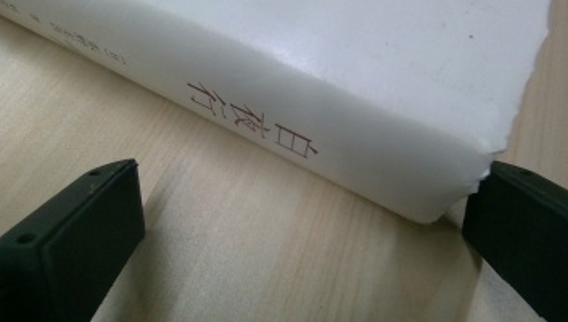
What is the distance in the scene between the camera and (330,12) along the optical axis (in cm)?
8.3

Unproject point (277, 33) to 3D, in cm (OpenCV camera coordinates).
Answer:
(-0.2, -2.9, 7.9)

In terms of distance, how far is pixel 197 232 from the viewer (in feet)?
0.322

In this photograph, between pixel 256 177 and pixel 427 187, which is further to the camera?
pixel 256 177

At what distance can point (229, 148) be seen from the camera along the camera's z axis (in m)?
0.110

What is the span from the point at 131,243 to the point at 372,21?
7.6 cm

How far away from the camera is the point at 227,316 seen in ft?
0.293

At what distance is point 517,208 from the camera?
0.245 ft

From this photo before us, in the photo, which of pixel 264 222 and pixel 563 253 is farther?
pixel 264 222

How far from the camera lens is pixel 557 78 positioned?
12.9 centimetres

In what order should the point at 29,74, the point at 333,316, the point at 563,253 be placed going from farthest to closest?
the point at 29,74 > the point at 333,316 > the point at 563,253

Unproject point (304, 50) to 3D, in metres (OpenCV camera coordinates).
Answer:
(0.005, -0.025, 0.077)

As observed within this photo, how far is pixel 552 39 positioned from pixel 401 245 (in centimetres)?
10.7

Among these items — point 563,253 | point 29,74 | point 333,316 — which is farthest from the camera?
point 29,74

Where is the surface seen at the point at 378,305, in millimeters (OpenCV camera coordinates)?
(25, 37, 93)

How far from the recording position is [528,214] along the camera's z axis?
0.072 meters

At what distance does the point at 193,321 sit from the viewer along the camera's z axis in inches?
3.48

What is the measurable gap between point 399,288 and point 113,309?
0.075m

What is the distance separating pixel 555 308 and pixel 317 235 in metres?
0.052

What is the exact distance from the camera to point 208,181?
0.105 metres

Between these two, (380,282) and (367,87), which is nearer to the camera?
(367,87)

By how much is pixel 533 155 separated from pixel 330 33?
82 millimetres

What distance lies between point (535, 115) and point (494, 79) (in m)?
0.059
